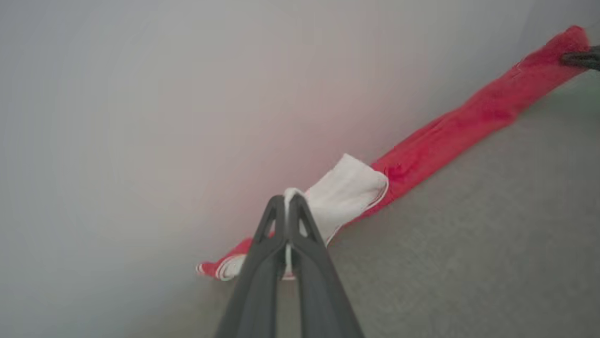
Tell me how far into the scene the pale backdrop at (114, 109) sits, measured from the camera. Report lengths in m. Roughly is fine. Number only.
0.21
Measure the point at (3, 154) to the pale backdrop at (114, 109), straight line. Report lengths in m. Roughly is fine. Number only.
0.09
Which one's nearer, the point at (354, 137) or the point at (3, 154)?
point at (3, 154)
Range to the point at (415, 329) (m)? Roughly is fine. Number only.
0.19
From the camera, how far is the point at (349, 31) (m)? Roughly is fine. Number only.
0.25
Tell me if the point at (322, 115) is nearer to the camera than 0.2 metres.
No
